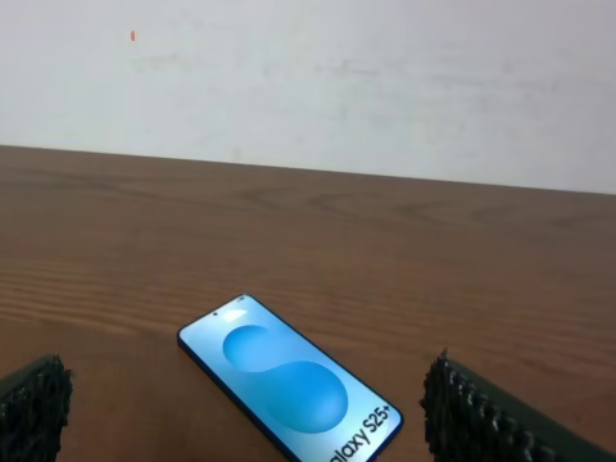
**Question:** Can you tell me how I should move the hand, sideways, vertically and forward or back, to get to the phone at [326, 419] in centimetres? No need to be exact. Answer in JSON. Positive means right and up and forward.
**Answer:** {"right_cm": 5, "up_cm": -15, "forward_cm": 11}

